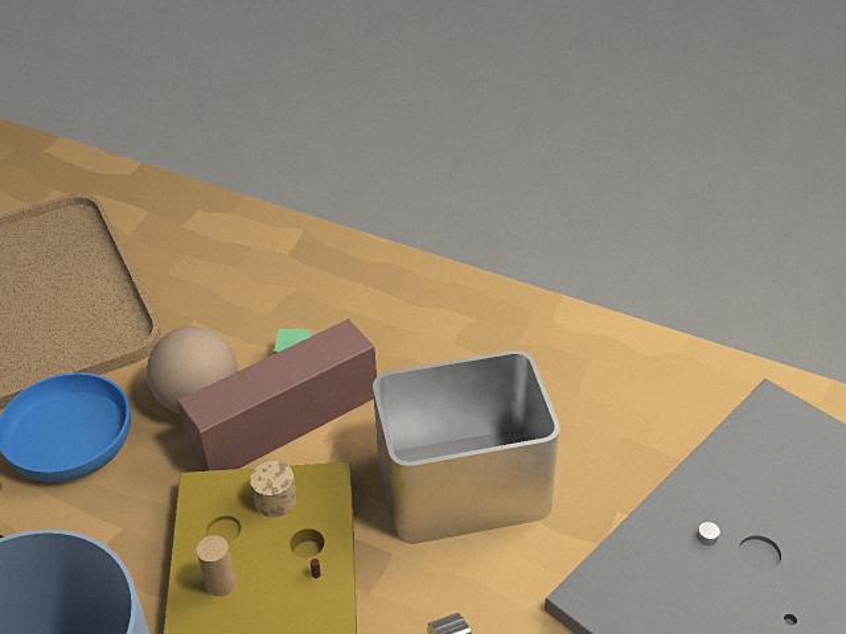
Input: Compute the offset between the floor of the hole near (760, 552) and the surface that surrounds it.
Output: about 0.004m
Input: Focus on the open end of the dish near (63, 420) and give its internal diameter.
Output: about 0.075m
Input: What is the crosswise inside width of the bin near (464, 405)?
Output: about 0.063m
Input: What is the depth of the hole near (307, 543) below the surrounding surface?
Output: about 0.012m
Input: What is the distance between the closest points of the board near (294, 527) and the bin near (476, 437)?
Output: about 0.017m
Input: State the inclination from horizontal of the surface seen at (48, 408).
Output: about 1°
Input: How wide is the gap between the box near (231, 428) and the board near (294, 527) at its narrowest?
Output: about 0.004m
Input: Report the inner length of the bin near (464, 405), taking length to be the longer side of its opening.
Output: about 0.087m
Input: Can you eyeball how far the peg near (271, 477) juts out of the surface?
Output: about 0.020m
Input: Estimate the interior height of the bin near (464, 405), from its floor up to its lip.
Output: about 0.067m
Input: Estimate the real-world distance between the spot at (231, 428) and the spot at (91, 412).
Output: about 0.110m
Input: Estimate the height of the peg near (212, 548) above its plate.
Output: about 0.032m
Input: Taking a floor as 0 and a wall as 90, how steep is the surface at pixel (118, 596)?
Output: about 89°
